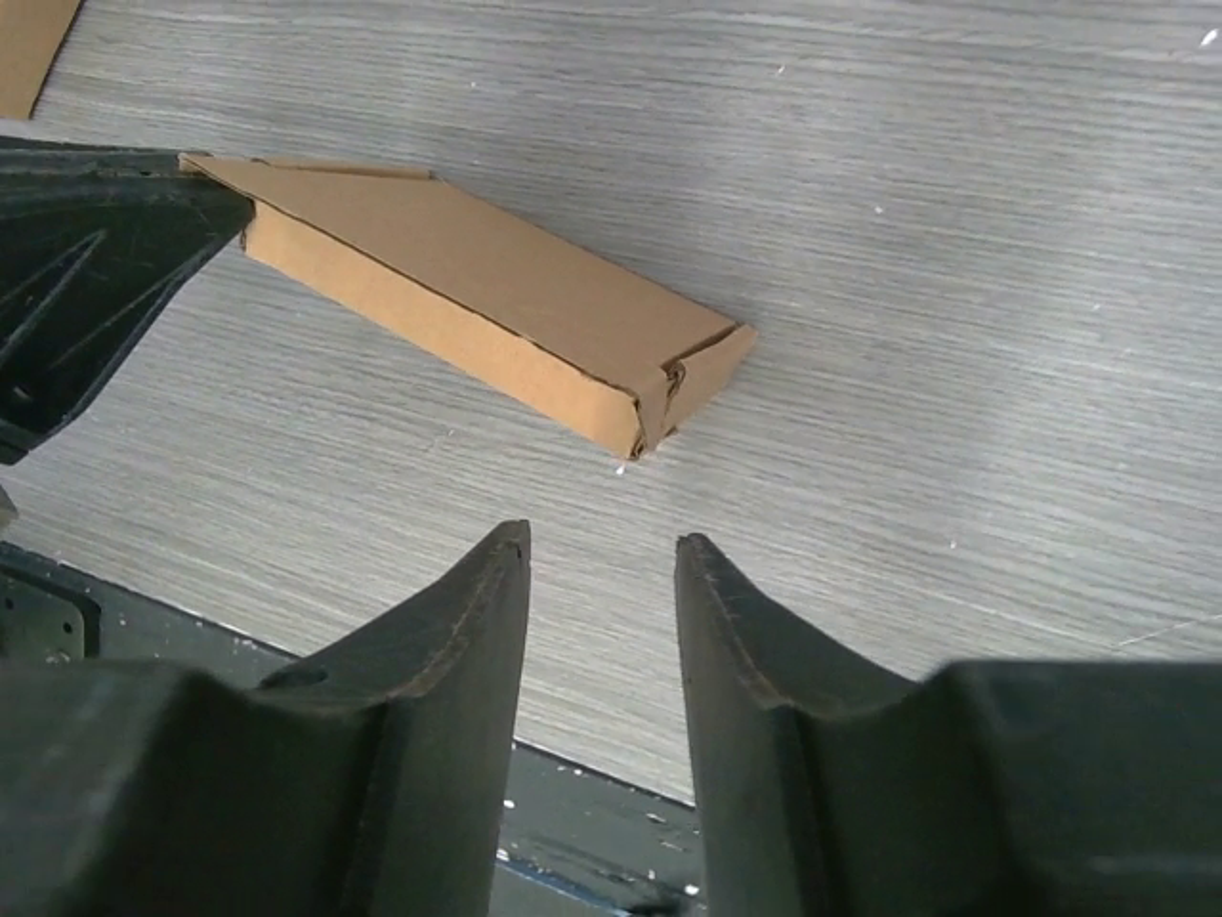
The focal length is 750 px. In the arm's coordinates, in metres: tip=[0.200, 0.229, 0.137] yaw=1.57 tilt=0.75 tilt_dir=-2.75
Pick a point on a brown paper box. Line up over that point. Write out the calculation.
Brown paper box: at (562, 329)
Spot straight below the gripper: (720, 447)
Gap right in the picture ≈ -0.027 m
Gap up in the picture ≈ 0.042 m
Picture right, in the arm's axes = (cos(yaw), sin(yaw)) = (cos(1.57), sin(1.57)) = (0.001, 1.000)
Picture up, in the arm's axes = (-sin(yaw), cos(yaw)) = (-1.000, 0.001)
Move = gap right * picture right + gap up * picture up = -0.027 * (0.001, 1.000) + 0.042 * (-1.000, 0.001) = (-0.042, -0.027) m
Target = tip + move = (0.200, 0.229) + (-0.042, -0.027) = (0.158, 0.202) m
Length of the move = sqrt((-0.042)^2 + (-0.027)^2) = 0.050 m
Lined up to begin with (within 0.02 m)? 0.050 >= 0.02, so no
